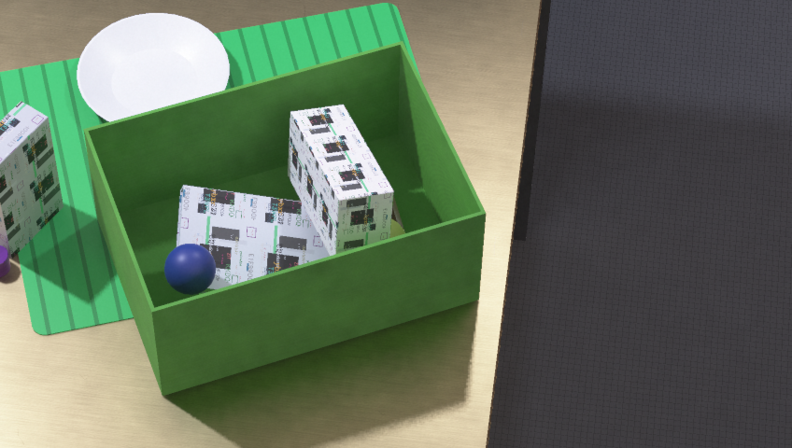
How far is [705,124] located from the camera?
3.806 m

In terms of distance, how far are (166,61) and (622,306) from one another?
101.6 centimetres

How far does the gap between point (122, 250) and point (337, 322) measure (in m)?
0.253

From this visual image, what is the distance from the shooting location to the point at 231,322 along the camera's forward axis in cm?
252.7

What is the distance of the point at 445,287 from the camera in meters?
2.628

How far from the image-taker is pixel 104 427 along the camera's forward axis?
257.2 cm

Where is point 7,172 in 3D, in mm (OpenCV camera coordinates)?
(-432, -58, 2587)

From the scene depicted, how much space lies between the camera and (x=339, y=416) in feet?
8.481

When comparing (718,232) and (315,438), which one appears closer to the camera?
(315,438)

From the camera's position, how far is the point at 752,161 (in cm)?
376.4

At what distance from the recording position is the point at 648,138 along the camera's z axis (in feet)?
12.424

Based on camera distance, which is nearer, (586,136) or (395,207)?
(395,207)

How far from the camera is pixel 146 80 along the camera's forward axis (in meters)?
2.852

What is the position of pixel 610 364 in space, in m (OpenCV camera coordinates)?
(0.325, 0.213, 3.533)

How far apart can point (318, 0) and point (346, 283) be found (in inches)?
20.68

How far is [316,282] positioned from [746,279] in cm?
127.2

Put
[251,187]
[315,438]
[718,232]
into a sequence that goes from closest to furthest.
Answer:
[315,438]
[251,187]
[718,232]
